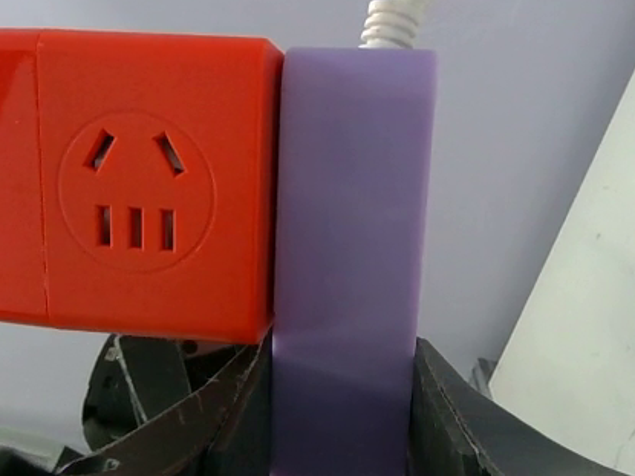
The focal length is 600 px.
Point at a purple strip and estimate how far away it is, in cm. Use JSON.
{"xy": [355, 118], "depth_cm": 11.5}
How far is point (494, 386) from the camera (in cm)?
69.4
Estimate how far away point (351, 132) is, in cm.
11.6
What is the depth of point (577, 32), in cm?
58.0
